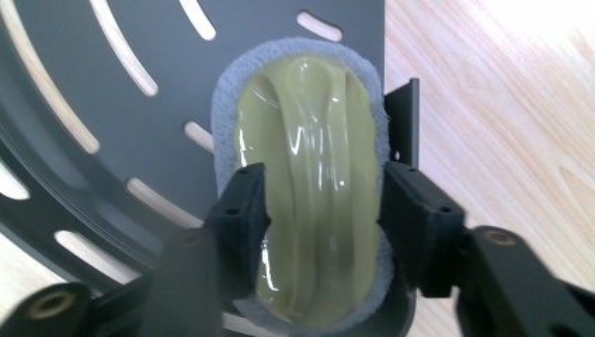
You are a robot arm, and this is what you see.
What is the distance between the camera and the spot at pixel column 86, row 281 in cm?
It's about 11.8 cm away.

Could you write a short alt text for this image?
A gripper's black jaws on either side of a glossy green-topped scrubber on a dark slotted rack.

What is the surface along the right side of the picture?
It is a pale surface with a wood-grain pattern.

Compare the spot at pixel column 82, row 136 with the spot at pixel column 279, row 200: which one is closer to the camera?
The spot at pixel column 279, row 200 is nearer.

Q: distance between the olive-green sponge holder located at column 316, row 141 and the spot at pixel column 254, row 216 in cm?
Roughly 3.5 cm in a straight line.

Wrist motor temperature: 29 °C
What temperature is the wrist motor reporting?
29 °C

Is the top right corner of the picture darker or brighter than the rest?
It is brighter, and looks washed out.

